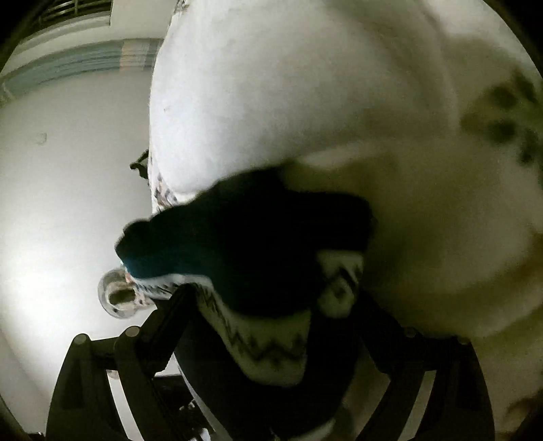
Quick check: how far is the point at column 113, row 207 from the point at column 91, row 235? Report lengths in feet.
1.1

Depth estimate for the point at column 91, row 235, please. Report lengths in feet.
4.3

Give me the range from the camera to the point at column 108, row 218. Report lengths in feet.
4.6

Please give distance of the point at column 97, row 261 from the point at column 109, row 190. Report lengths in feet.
2.0

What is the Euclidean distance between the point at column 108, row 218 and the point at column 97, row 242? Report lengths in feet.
0.8

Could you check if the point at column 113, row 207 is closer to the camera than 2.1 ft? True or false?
False

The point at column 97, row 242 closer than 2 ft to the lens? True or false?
False

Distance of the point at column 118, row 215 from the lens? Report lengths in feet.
4.8

